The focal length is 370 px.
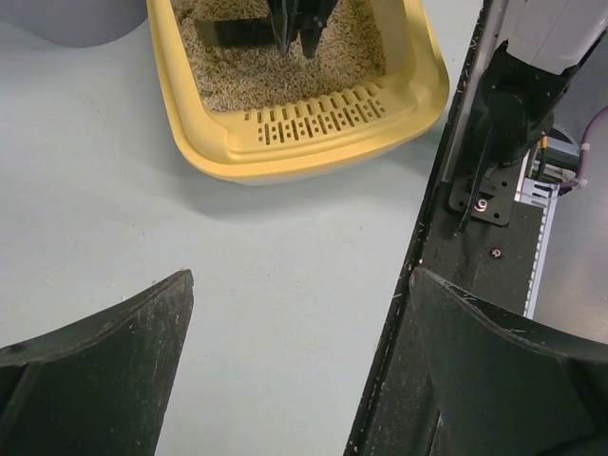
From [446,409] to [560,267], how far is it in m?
0.372

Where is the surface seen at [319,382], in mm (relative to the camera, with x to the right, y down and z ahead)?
(12, 153, 374)

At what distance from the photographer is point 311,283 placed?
0.399 metres

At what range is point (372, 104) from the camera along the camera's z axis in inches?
13.70

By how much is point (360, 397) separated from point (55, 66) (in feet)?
1.797

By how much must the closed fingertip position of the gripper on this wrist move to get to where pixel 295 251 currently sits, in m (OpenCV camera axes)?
(-0.011, 0.004, 0.259)

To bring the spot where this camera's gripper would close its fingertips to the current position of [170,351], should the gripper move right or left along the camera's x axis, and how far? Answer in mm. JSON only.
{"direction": "left", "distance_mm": 44}

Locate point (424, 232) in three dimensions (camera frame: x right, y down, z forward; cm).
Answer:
(13.0, 0.1, 41.4)

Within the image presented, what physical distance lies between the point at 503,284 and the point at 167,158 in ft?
1.329

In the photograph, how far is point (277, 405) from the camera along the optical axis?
368 mm

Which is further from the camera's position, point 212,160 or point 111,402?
point 212,160

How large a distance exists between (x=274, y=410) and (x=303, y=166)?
24.1 centimetres

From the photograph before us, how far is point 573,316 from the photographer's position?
1.270 ft

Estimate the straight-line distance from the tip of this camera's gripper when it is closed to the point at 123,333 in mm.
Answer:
72

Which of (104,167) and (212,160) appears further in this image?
(104,167)

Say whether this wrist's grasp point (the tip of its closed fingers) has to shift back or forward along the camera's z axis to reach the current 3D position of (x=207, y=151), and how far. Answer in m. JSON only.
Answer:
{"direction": "forward", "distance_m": 0.194}

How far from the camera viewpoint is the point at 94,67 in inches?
18.66

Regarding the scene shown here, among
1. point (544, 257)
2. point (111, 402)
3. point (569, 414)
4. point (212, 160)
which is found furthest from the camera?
point (544, 257)

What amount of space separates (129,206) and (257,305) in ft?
0.616

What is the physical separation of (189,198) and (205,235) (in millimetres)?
49

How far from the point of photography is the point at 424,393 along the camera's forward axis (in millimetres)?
368

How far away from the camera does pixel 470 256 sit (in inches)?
15.82

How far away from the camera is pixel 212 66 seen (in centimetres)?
44.4

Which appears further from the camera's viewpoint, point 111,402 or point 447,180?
point 447,180

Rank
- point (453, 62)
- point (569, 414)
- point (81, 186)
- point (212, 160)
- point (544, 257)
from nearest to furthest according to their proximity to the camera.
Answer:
1. point (569, 414)
2. point (212, 160)
3. point (544, 257)
4. point (81, 186)
5. point (453, 62)

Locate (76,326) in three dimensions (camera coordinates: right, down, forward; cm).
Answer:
(-5.8, 2.4, 9.2)

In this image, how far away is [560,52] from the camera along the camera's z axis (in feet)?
0.893
